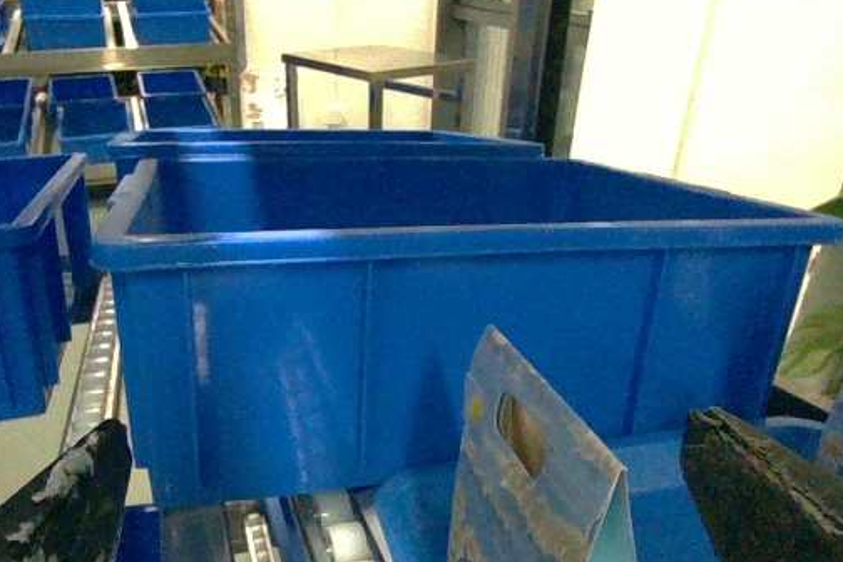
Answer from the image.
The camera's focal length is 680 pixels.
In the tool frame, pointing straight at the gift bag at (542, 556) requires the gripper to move down.
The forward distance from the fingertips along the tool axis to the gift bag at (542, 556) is 9 cm.
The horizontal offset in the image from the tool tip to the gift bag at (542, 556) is 6 cm right.
